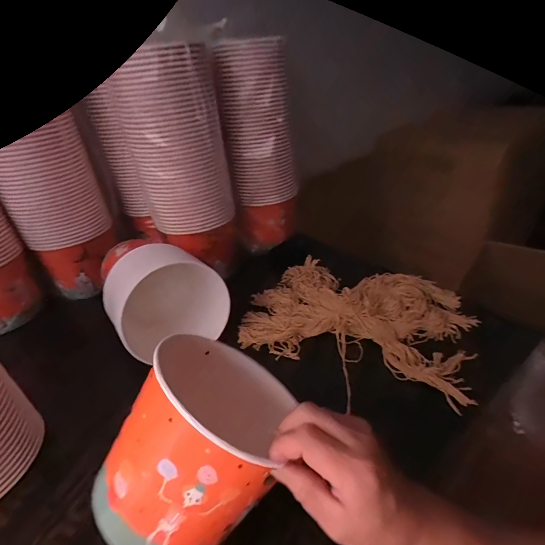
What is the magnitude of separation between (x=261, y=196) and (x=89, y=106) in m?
0.360

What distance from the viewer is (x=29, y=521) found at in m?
0.364

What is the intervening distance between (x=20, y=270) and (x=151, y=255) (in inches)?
13.81

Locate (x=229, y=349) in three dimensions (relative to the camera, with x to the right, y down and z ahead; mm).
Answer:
(-49, 88, 389)

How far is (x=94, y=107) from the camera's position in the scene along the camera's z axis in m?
0.617

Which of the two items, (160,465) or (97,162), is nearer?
(160,465)

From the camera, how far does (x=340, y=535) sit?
0.233 meters

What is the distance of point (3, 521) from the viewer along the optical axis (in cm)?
36.8

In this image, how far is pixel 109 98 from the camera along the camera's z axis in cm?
56.4

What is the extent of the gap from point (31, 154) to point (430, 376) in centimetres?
72.0

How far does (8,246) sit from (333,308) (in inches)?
23.78

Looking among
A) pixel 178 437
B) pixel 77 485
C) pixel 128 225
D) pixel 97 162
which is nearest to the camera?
pixel 178 437

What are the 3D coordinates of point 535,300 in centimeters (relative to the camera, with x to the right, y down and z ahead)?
(76.7, 8.1, 99.3)

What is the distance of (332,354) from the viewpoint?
52.9cm

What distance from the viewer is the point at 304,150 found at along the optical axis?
2.216 ft

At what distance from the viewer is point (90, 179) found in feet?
2.151

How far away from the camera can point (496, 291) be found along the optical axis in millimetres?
1063

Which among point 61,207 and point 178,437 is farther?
point 61,207

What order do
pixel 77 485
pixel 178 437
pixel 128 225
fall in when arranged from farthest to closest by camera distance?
pixel 128 225 → pixel 77 485 → pixel 178 437

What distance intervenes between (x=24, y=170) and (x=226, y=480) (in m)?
0.617

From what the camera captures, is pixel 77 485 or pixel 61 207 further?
pixel 61 207

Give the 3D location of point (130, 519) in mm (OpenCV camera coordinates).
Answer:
(-109, 189, 261)

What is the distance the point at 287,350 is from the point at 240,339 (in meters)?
0.084
